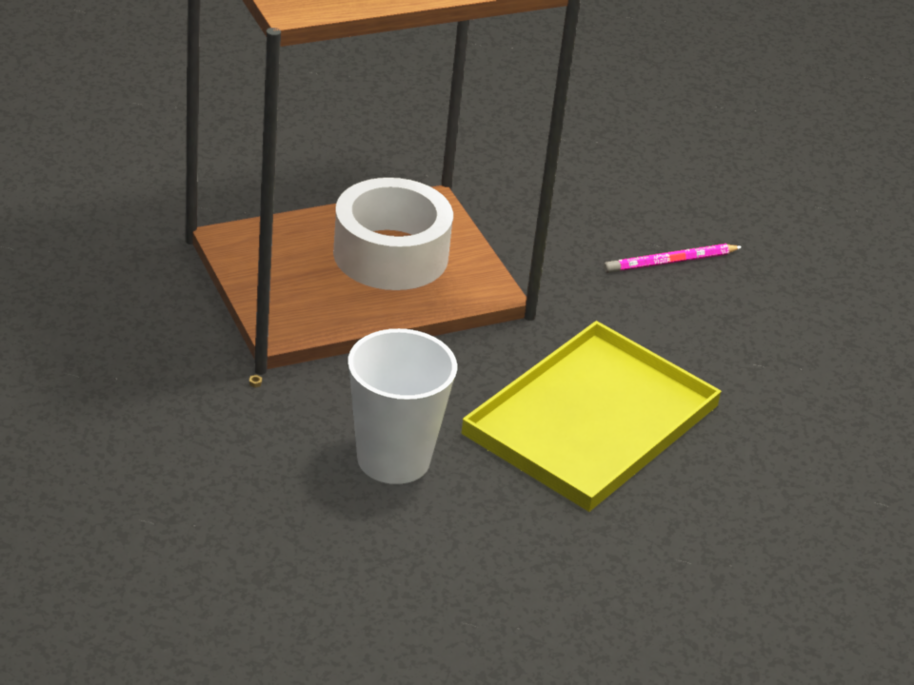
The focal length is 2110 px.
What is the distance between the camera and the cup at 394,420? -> 1.6 metres
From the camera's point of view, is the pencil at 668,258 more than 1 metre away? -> yes
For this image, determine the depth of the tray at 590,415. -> 1.8 metres
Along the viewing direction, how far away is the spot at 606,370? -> 1.8 metres
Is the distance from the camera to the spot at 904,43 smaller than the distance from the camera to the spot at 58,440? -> no
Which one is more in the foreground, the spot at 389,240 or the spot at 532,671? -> the spot at 532,671
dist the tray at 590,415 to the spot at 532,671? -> 0.3 metres
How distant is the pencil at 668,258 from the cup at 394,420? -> 0.4 metres
